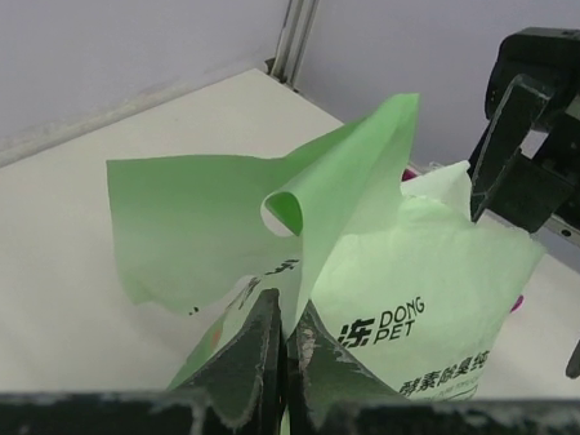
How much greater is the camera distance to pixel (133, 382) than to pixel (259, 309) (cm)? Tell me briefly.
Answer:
Relative to pixel (259, 309), pixel (133, 382) is further back by 26.2 cm.
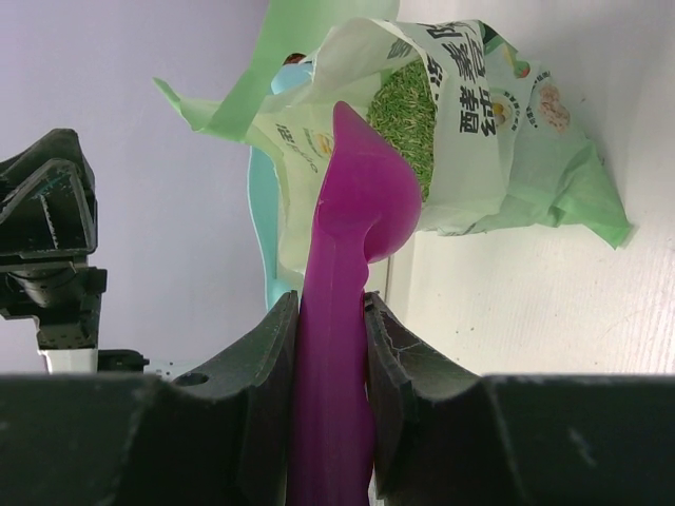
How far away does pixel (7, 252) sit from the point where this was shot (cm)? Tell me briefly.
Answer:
From the lens, pixel (7, 252) is about 29.6 cm away.
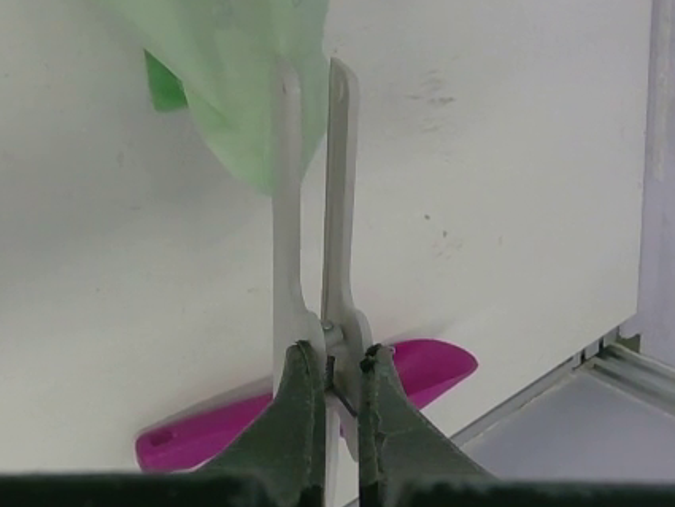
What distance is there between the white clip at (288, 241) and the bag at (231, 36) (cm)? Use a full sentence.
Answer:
The straight-line distance between the white clip at (288, 241) and the bag at (231, 36) is 6.6 cm.
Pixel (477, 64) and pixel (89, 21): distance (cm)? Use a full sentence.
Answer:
The actual distance between pixel (477, 64) and pixel (89, 21) is close to 24.8 cm.
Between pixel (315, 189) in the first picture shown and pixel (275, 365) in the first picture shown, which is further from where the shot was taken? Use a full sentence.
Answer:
Out of pixel (275, 365) in the first picture shown and pixel (315, 189) in the first picture shown, the one further from the camera is pixel (315, 189) in the first picture shown.
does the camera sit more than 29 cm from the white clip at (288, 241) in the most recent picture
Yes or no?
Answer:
no
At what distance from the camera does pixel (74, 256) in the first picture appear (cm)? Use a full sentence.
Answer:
Pixel (74, 256) in the first picture appears at a camera distance of 45.7 cm.
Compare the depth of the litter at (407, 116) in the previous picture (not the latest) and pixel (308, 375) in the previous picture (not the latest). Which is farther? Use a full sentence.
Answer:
Depth comparison of the litter at (407, 116) in the previous picture (not the latest) and pixel (308, 375) in the previous picture (not the latest): the farther is the litter at (407, 116) in the previous picture (not the latest).
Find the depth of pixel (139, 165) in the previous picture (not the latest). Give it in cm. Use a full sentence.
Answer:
The camera depth at pixel (139, 165) in the previous picture (not the latest) is 89.1 cm.
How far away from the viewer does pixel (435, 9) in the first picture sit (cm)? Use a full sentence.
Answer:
The depth of pixel (435, 9) in the first picture is 66.9 cm.
